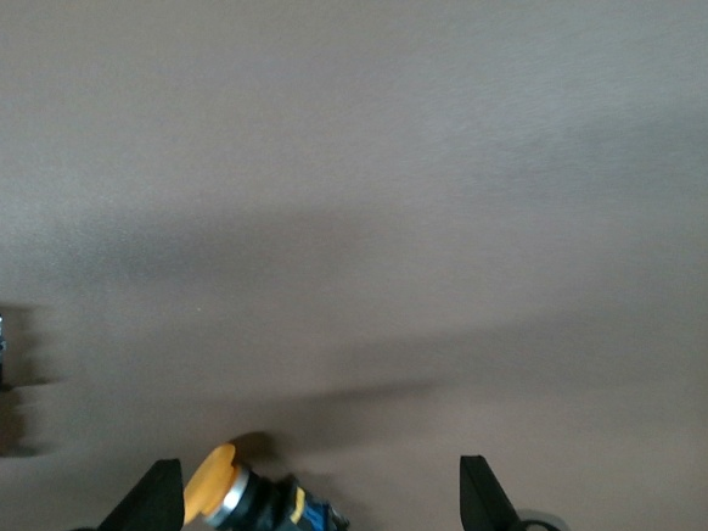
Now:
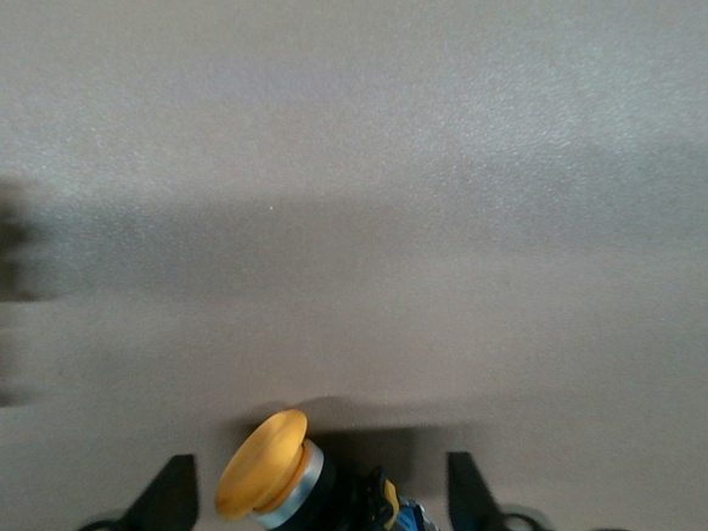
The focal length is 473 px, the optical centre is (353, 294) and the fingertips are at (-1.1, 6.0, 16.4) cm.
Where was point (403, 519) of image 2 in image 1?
[311, 514]
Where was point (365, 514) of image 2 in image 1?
[281, 512]
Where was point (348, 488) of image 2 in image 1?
[268, 495]
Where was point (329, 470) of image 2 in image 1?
[252, 484]
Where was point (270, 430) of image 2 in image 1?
[213, 459]
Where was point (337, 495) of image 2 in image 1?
[259, 500]
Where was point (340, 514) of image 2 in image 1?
[261, 514]
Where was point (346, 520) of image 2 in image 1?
[266, 517]
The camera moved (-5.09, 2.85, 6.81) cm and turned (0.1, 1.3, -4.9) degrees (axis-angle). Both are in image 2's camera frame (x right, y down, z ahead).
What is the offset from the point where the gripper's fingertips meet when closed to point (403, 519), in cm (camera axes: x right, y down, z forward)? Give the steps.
Same point in image 1: (311, 514)
Lens distortion: small
Corrected for the turn = (311, 514) rotated by (-0.1, -1.3, 4.9) degrees = (281, 511)
Parallax in x = 281 - 403 = -122 px
Pixels from centre = 281 - 353 = -72 px
Depth = (focal length · move right - pixels from centre · move ahead) / parallax = (473 · (-5.09) - (-72) · 6.81) / (-122) = (-2407.57 - (-490.32)) / (-122) = -1917.25 / (-122) = 15.7 cm
Right of the camera = (x - centre x) · depth / focal length = (403 - 353) · 15.7 / 473 = 1.7 cm
Down from the camera = (y - centre y) · depth / focal length = (519 - 294) · 15.7 / 473 = 7.5 cm
Offset = (right, down, depth) - fingertips = (1.7, 7.5, 15.7) - (-1.1, 6.0, 16.4) = (2.8, 1.5, -0.7) cm
If I closed now, would that point be between the fingertips? maybe
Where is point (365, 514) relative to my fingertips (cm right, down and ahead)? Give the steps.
Same point in image 1: (281, 512)
Lens distortion: small
Corrected for the turn = (281, 512) rotated by (-0.1, -1.3, 4.9) degrees = (251, 506)
Parallax in x = 251 - 365 = -114 px
Pixels from centre = 251 - 353 = -102 px
Depth = (focal length · move right - pixels from centre · move ahead) / parallax = (473 · (-5.09) - (-102) · 6.81) / (-114) = (-2407.57 - (-694.62)) / (-114) = -1712.95 / (-114) = 15.0 cm
Right of the camera = (x - centre x) · depth / focal length = (365 - 353) · 15.0 / 473 = 0.4 cm
Down from the camera = (y - centre y) · depth / focal length = (514 - 294) · 15.0 / 473 = 7.0 cm
Offset = (right, down, depth) - fingertips = (0.4, 7.0, 15.0) - (-1.1, 6.0, 16.4) = (1.5, 1.0, -1.4) cm
If I closed now, would that point be between the fingertips? yes
